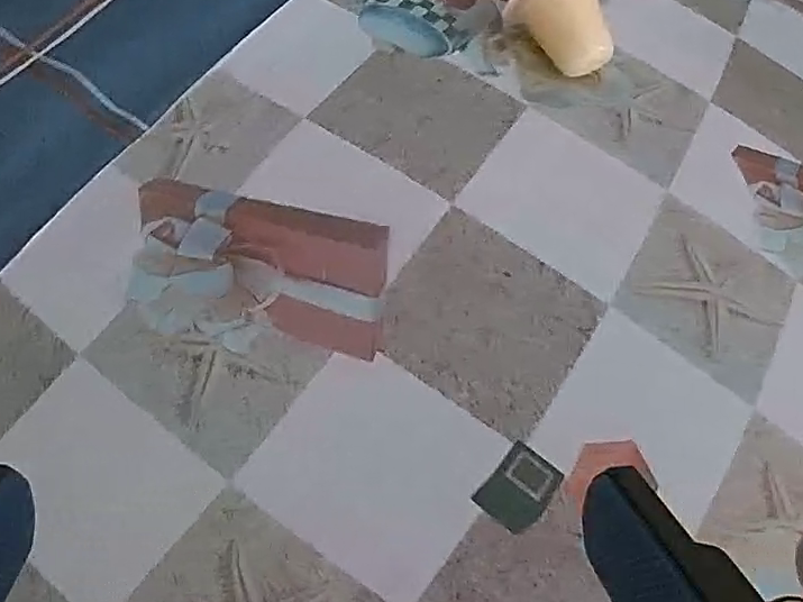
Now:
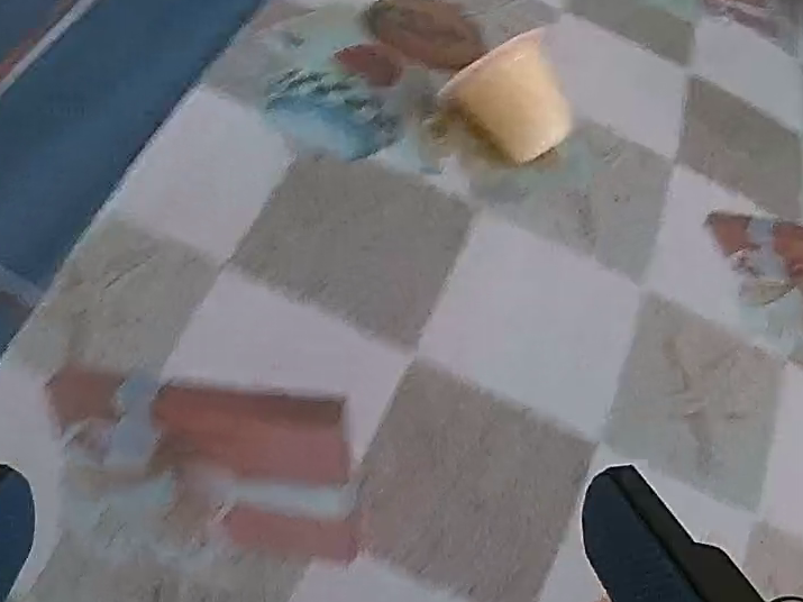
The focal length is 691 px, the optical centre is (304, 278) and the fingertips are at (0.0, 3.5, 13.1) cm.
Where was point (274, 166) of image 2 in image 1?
[358, 54]
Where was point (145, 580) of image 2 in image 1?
[190, 347]
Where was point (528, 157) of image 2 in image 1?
[575, 73]
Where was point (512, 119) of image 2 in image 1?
[561, 35]
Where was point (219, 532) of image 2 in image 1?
[261, 317]
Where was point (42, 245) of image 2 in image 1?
[155, 90]
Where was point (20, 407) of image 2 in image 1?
[113, 204]
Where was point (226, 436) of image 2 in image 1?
[281, 243]
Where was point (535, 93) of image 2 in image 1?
[582, 15]
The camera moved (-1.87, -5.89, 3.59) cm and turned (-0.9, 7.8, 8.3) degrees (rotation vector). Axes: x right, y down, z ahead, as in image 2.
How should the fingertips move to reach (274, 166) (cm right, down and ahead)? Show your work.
In image 1: (358, 54)
Lens distortion: too large to triangulate
Depth by eye ≈ 24.1 cm
Right of the camera = (x - centre x) * depth / focal length = (274 - 304) * 24.1 / 691 = -1.0 cm
Down from the camera = (y - centre y) * depth / focal length = (166 - 278) * 24.1 / 691 = -3.9 cm
From the fingertips = (right, down, depth) - fingertips = (-1.0, -3.9, 24.1) - (0.0, 3.5, 13.1) = (-1.0, -7.4, 11.0) cm
If I closed now, would that point be between the fingertips? no
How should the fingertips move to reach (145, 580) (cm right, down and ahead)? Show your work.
In image 1: (190, 347)
Lens distortion: too large to triangulate
Depth by eye ≈ 17.9 cm
Right of the camera ≈ -4.5 cm
Down from the camera ≈ 8.5 cm
From the fingertips = (right, down, depth) - fingertips = (-4.5, 8.5, 17.9) - (0.0, 3.5, 13.1) = (-4.5, 5.0, 4.8) cm
If I closed now, would that point be between the fingertips? no
